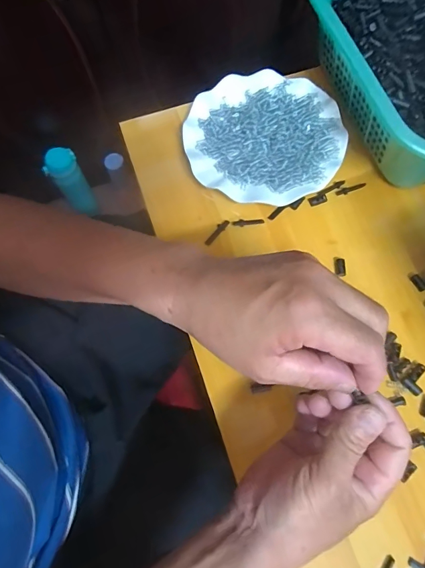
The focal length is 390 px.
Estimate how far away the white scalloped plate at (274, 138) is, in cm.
46.6
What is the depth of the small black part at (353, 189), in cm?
45.6
